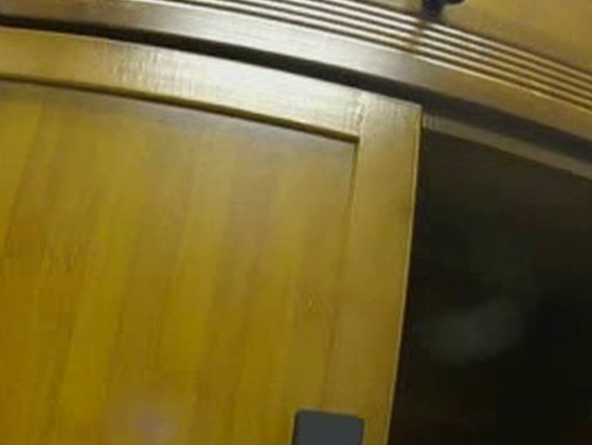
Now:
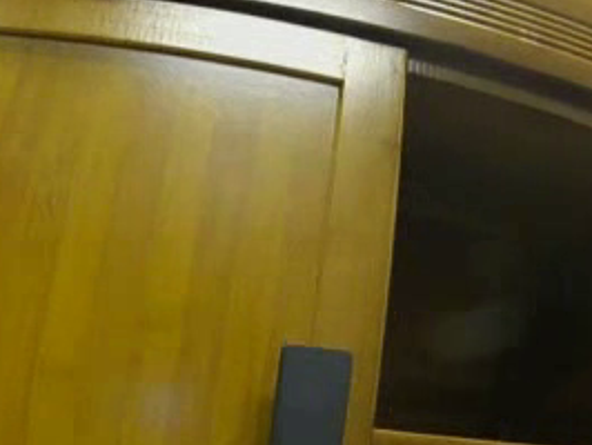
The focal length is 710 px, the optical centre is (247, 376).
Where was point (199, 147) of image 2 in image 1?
[216, 205]
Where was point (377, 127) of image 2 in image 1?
[391, 187]
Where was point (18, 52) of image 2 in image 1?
[37, 101]
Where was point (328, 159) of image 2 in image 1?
[342, 218]
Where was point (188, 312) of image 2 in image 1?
[203, 368]
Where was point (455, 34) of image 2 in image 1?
[468, 88]
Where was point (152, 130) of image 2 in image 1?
[170, 186]
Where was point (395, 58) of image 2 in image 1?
[409, 114]
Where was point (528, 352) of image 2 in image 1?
[527, 391]
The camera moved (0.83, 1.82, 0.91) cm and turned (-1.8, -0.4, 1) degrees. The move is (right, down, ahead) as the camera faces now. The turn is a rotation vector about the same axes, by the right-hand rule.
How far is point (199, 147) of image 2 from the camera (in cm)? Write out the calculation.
Same point in image 1: (216, 205)
Lens distortion: too large to triangulate
Depth by eye: about 31.6 cm
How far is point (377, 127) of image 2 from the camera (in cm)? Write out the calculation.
Same point in image 1: (391, 187)
Lens distortion: too large to triangulate
Depth by eye: about 33.1 cm
